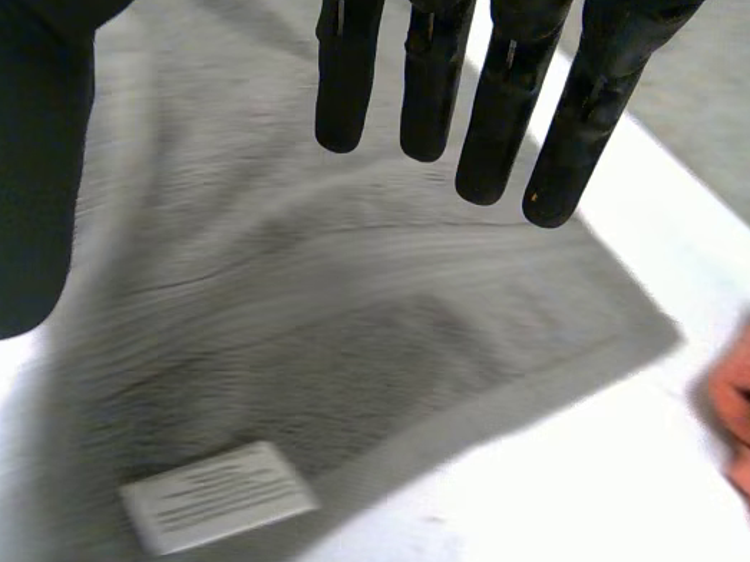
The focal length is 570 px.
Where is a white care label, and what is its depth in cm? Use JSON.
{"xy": [220, 496], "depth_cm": 17.4}
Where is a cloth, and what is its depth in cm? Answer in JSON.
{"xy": [356, 331], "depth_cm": 23.9}
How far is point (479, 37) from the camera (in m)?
0.527
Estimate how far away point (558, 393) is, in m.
0.276
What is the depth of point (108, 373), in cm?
18.1
